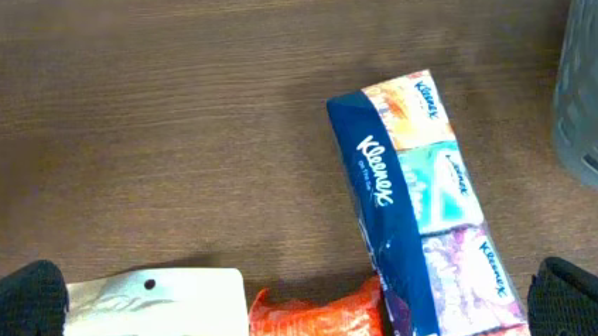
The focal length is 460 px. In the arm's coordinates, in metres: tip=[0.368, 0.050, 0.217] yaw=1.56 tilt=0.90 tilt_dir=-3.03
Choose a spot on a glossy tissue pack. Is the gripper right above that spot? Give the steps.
Glossy tissue pack: pixel (453, 301)
Going straight down, the gripper lands at: (357, 321)
Error right in the image ≈ 0.052 m
Error up in the image ≈ 0.010 m
Image right, in the arm's axes = (cos(yaw), sin(yaw)) = (cos(1.56), sin(1.56)) = (0.011, 1.000)
Image up, in the arm's axes = (-sin(yaw), cos(yaw)) = (-1.000, 0.011)
Move = error right × image right + error up × image up = 0.052 × (0.011, 1.000) + 0.010 × (-1.000, 0.011) = (-0.009, 0.052) m
Goal = tip + move = (0.368, 0.050) + (-0.009, 0.052) = (0.359, 0.102) m
Length of the move = √((-0.009)² + 0.052²) = 0.053 m
Lined up (within 0.02 m)? 0.053 ≥ 0.02, so no
